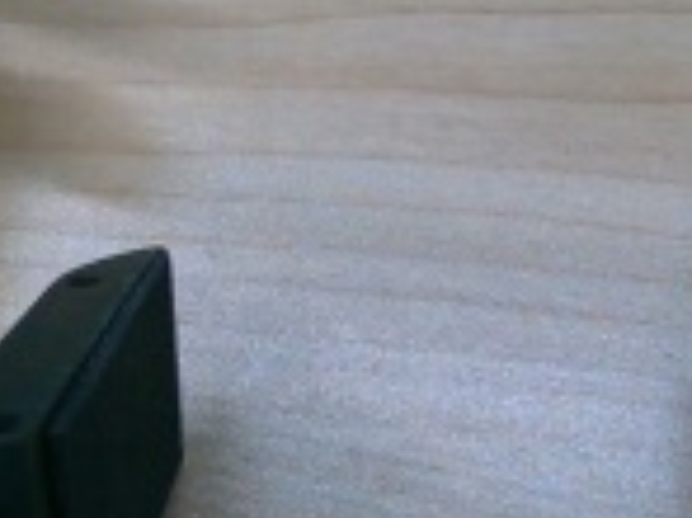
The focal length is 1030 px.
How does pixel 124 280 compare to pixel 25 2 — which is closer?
pixel 124 280

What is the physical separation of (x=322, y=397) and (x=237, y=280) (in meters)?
0.018

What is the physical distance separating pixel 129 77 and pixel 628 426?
0.076m

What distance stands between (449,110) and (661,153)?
27 mm

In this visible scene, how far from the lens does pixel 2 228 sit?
0.124 meters

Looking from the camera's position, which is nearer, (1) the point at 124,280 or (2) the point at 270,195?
(1) the point at 124,280

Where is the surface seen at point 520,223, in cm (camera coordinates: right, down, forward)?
(2.1, -0.4, 12.1)

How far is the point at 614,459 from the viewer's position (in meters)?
0.106

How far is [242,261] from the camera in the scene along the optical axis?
12.0cm

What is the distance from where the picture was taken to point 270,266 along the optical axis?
4.71 inches

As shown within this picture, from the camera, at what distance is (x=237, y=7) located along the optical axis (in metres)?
0.139

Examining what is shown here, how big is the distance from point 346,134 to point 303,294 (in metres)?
0.023

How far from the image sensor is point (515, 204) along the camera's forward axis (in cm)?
12.2

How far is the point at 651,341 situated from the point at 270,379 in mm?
43

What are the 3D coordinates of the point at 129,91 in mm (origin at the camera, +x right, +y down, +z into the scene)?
(-28, -21, 133)

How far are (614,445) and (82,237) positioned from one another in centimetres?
6.5

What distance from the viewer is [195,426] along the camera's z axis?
4.36 inches

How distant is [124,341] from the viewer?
8.0 centimetres

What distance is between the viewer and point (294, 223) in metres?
0.122

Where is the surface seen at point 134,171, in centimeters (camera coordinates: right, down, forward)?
(-2.6, -1.1, 12.7)
